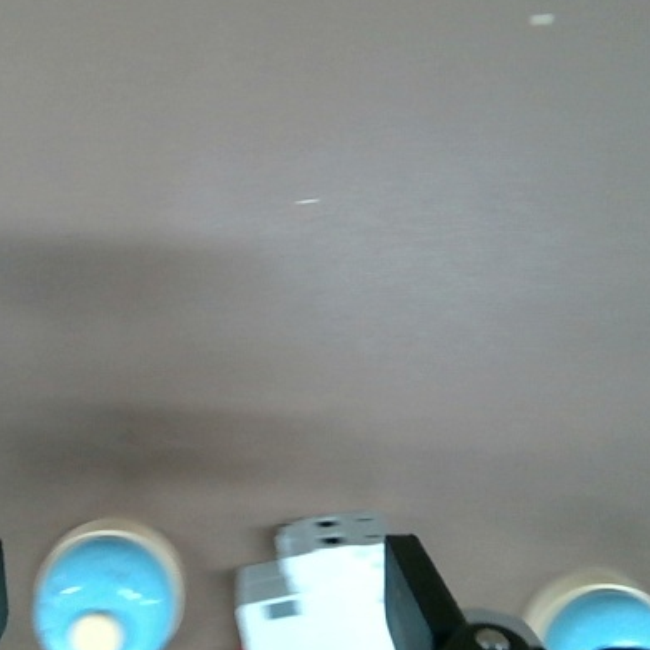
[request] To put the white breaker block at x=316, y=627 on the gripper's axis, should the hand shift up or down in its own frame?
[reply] down
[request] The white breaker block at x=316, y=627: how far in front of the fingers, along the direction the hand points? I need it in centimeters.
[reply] 9.0 cm
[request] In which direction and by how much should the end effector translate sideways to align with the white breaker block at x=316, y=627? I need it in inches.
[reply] 1.8 in right
